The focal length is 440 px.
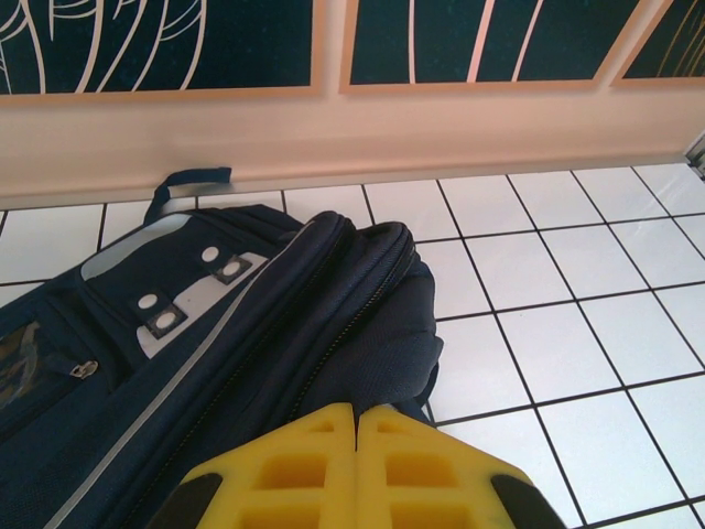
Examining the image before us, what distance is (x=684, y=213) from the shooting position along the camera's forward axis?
57.7 cm

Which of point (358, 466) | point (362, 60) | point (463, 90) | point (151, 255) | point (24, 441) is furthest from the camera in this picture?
point (463, 90)

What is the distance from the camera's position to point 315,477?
0.239 feet

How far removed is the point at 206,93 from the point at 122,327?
0.261 meters

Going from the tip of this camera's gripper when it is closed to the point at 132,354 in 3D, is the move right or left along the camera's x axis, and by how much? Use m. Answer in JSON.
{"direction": "left", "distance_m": 0.157}

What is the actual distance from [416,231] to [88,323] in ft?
1.124

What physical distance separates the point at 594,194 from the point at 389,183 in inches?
11.01

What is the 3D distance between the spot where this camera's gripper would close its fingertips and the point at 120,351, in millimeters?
274

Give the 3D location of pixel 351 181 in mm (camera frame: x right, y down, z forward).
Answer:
(2, -108, 549)

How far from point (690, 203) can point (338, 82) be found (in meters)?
0.505

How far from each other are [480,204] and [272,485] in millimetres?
520

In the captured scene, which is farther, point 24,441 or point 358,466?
point 24,441

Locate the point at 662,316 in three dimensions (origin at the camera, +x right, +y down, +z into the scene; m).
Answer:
(0.344, 0.055, 0.476)

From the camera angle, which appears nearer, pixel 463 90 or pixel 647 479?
pixel 647 479

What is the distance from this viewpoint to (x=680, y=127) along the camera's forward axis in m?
0.633

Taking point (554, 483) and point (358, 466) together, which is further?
point (554, 483)

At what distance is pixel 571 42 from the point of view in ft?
1.596

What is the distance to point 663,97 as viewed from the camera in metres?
0.581

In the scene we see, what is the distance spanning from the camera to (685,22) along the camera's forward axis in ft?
1.627

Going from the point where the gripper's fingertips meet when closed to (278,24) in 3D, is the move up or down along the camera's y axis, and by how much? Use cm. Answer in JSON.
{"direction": "up", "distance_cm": 26.3}

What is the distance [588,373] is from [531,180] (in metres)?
0.272

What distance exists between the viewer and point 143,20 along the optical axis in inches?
15.08

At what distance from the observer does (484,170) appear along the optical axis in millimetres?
586

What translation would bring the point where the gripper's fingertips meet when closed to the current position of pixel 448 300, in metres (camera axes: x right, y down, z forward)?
(0.103, 0.001, 0.367)

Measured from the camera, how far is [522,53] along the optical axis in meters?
0.485

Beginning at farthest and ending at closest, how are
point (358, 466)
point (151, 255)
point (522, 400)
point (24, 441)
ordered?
point (522, 400)
point (151, 255)
point (24, 441)
point (358, 466)

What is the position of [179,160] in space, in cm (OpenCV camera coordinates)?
(-20.2, -12.5, 51.0)
